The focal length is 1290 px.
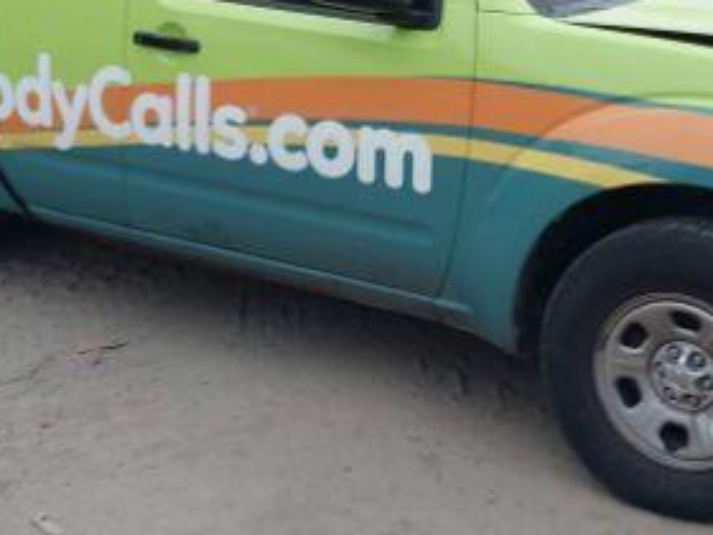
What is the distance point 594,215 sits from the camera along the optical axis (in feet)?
11.0

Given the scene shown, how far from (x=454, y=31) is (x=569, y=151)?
46cm

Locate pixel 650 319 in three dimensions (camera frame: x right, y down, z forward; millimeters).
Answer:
(728, 128, 3193)

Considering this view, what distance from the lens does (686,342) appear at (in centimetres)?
316

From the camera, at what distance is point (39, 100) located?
4.25 metres

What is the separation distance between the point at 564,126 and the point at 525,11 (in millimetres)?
334

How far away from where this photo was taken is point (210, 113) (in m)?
3.84

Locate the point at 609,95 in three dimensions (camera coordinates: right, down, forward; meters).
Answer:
(0.64, -0.43, 3.19)

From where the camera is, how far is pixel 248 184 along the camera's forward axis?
3837mm

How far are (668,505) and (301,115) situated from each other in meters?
1.44

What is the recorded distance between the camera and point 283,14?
3687 mm

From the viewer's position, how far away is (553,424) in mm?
3862

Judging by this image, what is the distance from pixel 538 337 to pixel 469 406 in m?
0.50

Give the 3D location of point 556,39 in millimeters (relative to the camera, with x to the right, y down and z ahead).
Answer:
(514, -585, 3256)

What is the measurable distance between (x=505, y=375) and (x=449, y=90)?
1.18 meters

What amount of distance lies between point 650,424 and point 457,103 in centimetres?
96

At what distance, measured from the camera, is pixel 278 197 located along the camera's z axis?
3.79 meters

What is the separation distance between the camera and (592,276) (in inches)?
127
